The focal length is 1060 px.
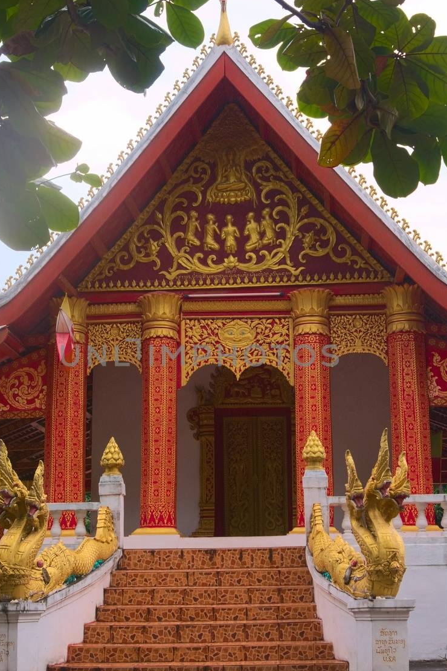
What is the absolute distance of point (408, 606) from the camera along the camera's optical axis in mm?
7830

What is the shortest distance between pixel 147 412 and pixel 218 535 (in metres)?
3.10

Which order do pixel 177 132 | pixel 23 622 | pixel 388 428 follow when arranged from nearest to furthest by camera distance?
pixel 23 622 → pixel 177 132 → pixel 388 428

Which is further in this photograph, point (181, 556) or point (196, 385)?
point (196, 385)

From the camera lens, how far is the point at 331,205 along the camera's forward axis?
12601 millimetres

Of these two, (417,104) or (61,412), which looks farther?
(61,412)

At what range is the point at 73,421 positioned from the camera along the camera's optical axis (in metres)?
12.3

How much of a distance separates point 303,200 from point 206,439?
3.89 meters

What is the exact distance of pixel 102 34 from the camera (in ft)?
9.30

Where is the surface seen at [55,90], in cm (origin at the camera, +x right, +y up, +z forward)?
(-47, 69, 299)

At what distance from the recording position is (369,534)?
8210 mm

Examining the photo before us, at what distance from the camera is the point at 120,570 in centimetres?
1060

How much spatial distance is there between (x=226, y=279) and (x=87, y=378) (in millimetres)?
2689

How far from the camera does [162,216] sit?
1290 centimetres

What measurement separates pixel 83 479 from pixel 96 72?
1009 cm

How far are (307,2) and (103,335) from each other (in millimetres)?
10104

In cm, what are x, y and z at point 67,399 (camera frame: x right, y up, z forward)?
(-181, -74, 1233)

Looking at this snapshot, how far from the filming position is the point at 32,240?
2809 millimetres

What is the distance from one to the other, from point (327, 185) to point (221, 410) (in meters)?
4.22

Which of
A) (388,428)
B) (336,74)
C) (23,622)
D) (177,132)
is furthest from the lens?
(388,428)

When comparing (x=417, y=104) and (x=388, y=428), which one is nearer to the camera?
(x=417, y=104)

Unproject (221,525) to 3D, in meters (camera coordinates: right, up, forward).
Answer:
(-0.03, -2.62, 14.64)

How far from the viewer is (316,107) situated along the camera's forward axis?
3.01 meters
